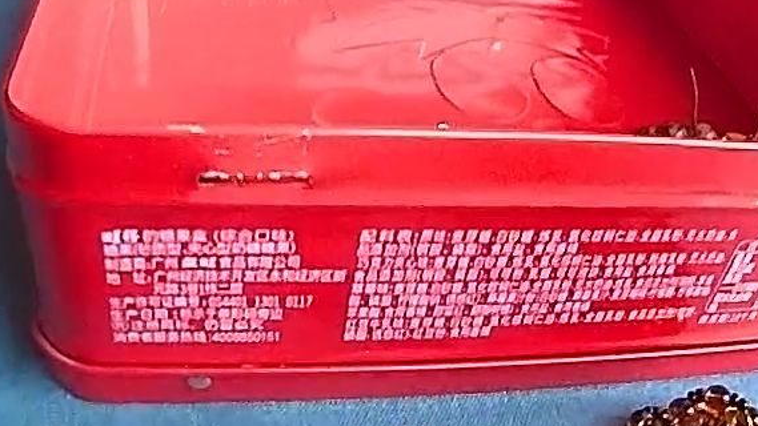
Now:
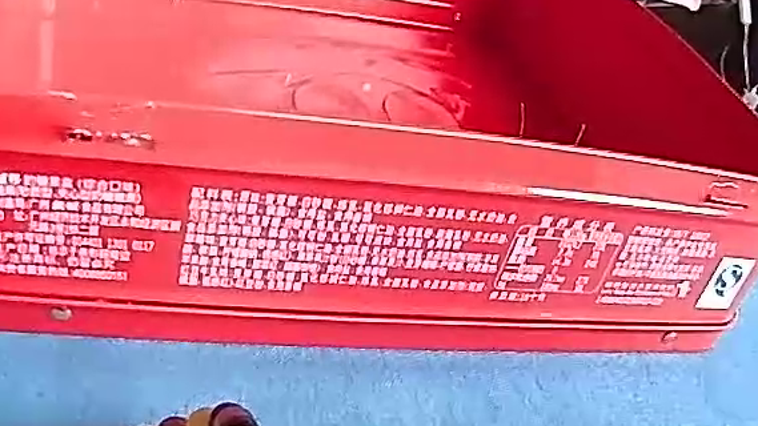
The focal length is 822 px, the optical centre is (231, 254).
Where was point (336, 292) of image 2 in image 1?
[529, 333]
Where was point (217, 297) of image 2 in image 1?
[390, 351]
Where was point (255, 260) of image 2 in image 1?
[436, 306]
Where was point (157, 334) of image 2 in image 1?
[315, 395]
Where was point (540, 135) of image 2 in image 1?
[698, 96]
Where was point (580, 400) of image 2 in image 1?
out of view
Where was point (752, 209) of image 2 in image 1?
out of view
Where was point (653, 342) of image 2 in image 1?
out of view
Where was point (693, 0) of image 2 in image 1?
out of view
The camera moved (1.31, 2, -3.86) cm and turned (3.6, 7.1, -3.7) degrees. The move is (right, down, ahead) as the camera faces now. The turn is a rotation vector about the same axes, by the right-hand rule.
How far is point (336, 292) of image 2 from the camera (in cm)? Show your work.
Same point in image 1: (529, 333)
Lens distortion: too large to triangulate
Estimated depth: about 20.2 cm
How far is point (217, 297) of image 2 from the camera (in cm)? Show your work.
Same point in image 1: (390, 351)
Lens distortion: small
Corrected for the turn = (390, 351) rotated by (-3.6, -7.1, 3.7) degrees = (279, 409)
Shift in y = 409 - 297 = 112 px
Pixels from centre = 409 - 254 = 155 px
Depth = (focal length * move down - pixels from centre * move ahead) / shift = (822 * 2 - 155 * (-3.86)) / 112 = (1644 - (-598.3)) / 112 = 2242.3 / 112 = 20.0 cm
